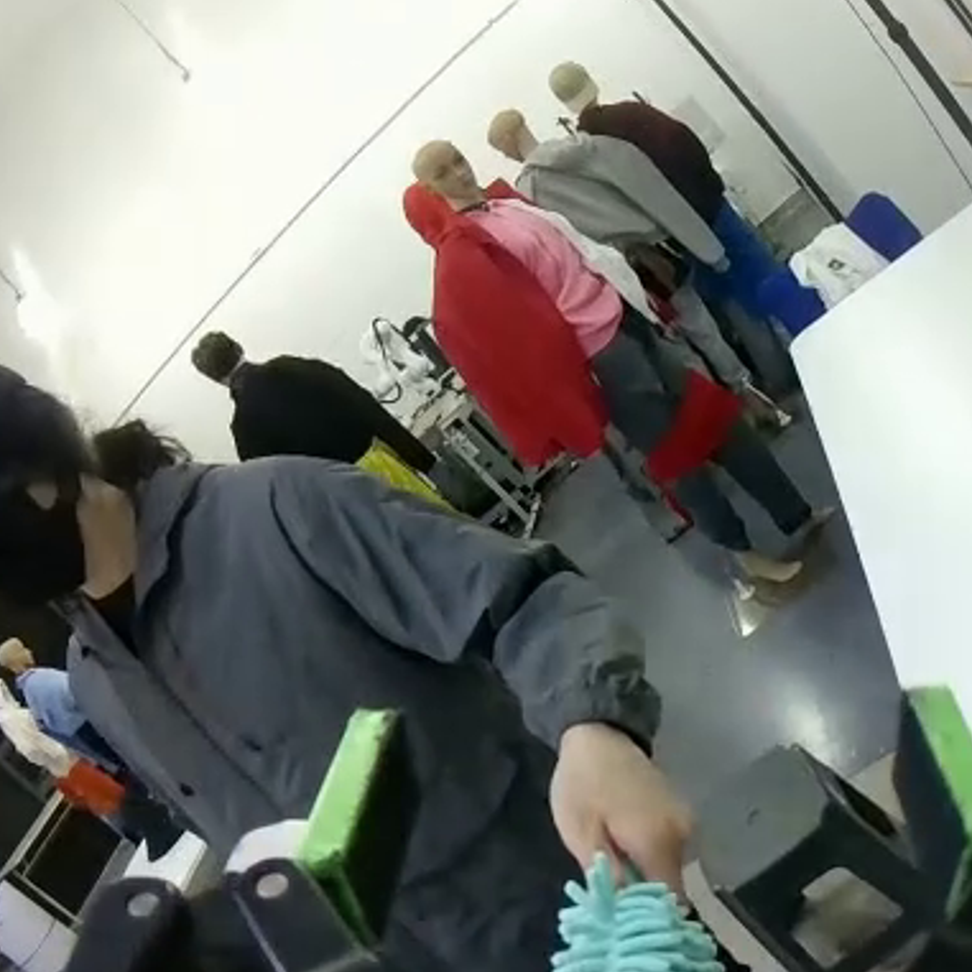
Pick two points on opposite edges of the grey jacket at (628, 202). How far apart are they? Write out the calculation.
Physical size ~ 78.8 cm
Edge pixels: (539, 145), (719, 262)
Apparent size = sqrt((719 - 539)**2 + (262 - 145)**2) = 215 px
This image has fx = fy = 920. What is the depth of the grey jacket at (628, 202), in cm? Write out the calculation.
Depth = focal length * physical size / apparent size = 920 * 78.8 / 215 = 337.2 cm
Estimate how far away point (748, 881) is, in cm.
134.8
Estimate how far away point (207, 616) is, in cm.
73.9
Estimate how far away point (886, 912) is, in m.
1.439
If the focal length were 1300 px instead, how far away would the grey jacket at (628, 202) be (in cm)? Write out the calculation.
Depth = focal length * physical size / apparent size = 1300 * 78.8 / 215 = 476.5 cm
